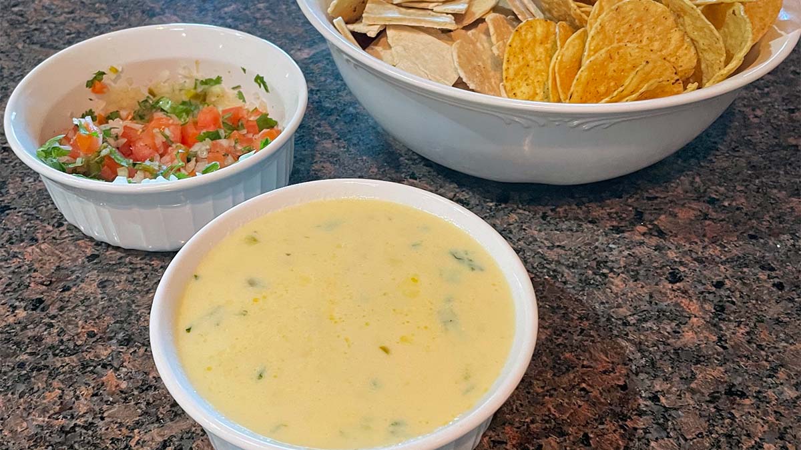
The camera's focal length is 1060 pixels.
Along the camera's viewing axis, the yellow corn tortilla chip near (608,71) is 0.509 metres out.
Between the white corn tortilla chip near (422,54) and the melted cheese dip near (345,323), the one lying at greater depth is the white corn tortilla chip.
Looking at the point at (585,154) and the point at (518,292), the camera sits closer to the point at (518,292).
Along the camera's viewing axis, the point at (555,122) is 0.500 metres out.
